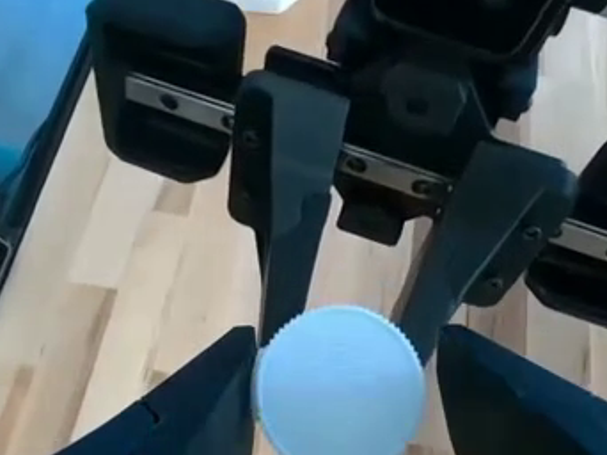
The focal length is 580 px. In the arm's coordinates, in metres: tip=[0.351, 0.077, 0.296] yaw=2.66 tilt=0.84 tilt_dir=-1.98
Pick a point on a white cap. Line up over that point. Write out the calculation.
White cap: at (338, 388)
Spot straight below the gripper: (359, 348)
Offset right in the picture: about -0.003 m
Offset up in the picture: about -0.011 m
Picture right, in the arm's axes = (cos(yaw), sin(yaw)) = (cos(2.66), sin(2.66)) = (-0.886, 0.463)
Picture up, in the arm's axes = (-sin(yaw), cos(yaw)) = (-0.463, -0.886)
Move = offset right * picture right + offset up * picture up = -0.003 * (-0.886, 0.463) + (-0.011) * (-0.463, -0.886) = (0.008, 0.008) m
New position = tip + move = (0.351, 0.077) + (0.008, 0.008) = (0.359, 0.085) m
Length of the move = sqrt(0.008^2 + 0.008^2) = 0.011 m
Lined up already (within 0.02 m)? 0.011 < 0.02, so yes
